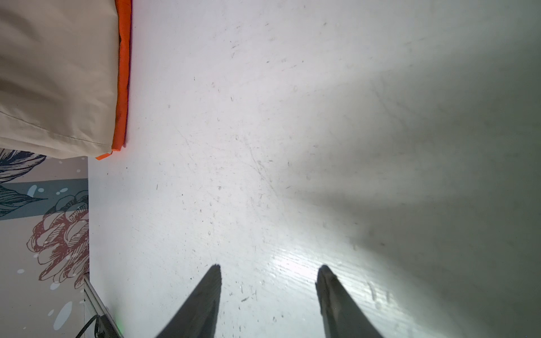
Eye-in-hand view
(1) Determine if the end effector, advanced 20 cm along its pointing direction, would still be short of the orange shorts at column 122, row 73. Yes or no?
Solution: Yes
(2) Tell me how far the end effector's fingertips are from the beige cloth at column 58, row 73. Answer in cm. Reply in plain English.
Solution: The fingertips are 37.7 cm from the beige cloth at column 58, row 73.
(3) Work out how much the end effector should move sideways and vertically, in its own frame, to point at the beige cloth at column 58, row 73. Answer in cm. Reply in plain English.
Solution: The sideways and vertical offset from the gripper's axis to the beige cloth at column 58, row 73 is 28.9 cm to the left and 7.7 cm up.
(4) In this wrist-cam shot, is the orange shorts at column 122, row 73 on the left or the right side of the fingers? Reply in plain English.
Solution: Left!
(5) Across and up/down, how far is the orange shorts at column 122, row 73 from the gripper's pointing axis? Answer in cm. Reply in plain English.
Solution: To line the gripper up with the orange shorts at column 122, row 73 in its own frame, it should move 24.1 cm to the left and 7.5 cm up.
